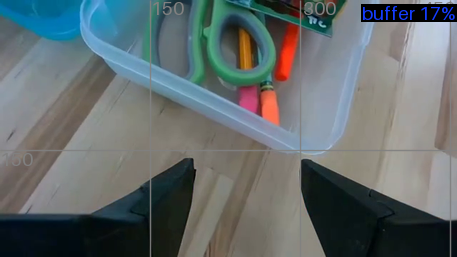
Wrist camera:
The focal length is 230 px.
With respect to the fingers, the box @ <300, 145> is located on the right.
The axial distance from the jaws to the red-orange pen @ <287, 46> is 6.4 centimeters.
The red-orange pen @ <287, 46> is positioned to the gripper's right.
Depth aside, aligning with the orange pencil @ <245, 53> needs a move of 0.1 centimeters left and 5.2 centimeters up.
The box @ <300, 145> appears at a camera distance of 11.1 centimeters.
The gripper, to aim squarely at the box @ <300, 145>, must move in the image up.
